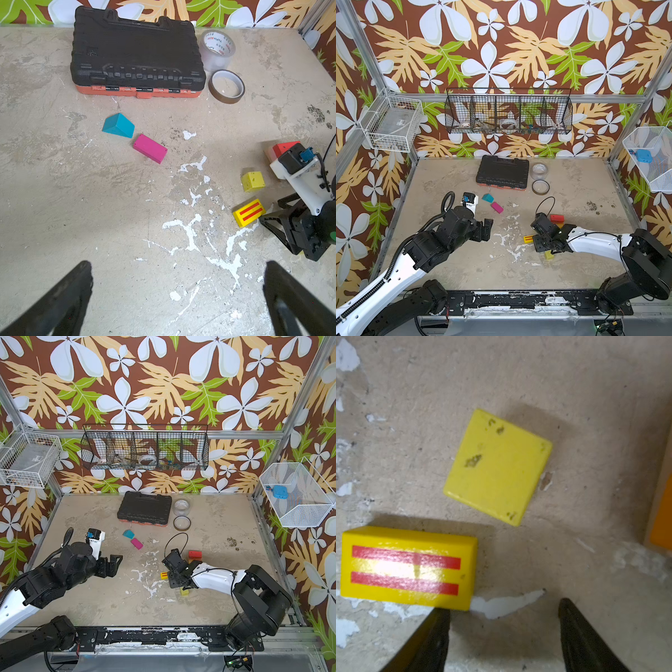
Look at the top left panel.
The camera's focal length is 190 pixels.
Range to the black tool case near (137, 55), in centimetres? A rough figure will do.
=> approx. 38 cm
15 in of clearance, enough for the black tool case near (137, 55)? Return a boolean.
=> true
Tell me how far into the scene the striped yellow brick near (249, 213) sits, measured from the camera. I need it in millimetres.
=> approx. 355 mm
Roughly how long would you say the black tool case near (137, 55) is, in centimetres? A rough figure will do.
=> approx. 26 cm
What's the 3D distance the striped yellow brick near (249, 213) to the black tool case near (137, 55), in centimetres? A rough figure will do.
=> approx. 36 cm
